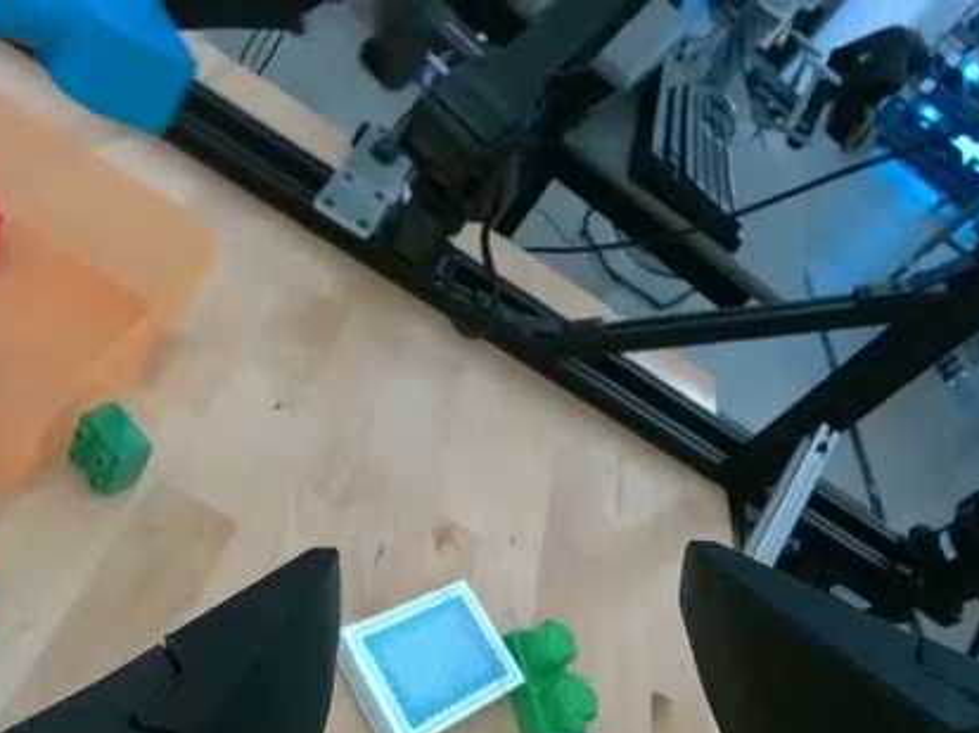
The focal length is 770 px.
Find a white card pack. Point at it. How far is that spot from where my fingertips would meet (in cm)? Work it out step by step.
Where the fingertips would meet: pixel (508, 569), depth ~ 11.0 cm
White card pack: pixel (427, 665), depth ~ 39.5 cm
Forward = object depth - fingertip depth = 39.5 - 11.0 = 28.5 cm
Right of the fingertips ~ -1.5 cm
Down from the fingertips ~ 9.9 cm
Distance = sqrt(forward**2 + right**2 + down**2) = sqrt(28.5**2 + (-1.5)**2 + 9.9**2) = 30.2 cm
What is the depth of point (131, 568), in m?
0.364
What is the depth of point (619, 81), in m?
0.848
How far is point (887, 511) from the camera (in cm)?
289.0
